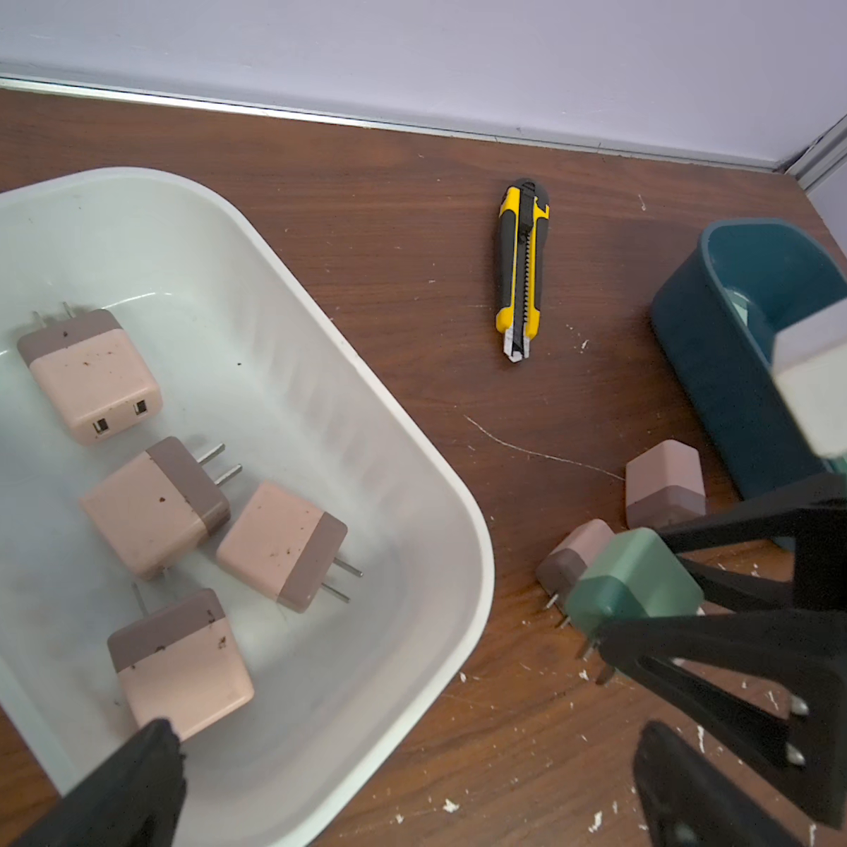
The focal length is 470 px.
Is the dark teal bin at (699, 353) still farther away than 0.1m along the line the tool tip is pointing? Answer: yes
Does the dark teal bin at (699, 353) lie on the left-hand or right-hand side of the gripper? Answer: right
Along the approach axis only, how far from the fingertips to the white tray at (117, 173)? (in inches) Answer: 7.0in
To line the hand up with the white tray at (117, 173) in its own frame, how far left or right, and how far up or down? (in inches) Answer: left 4.9in and up 3.9in
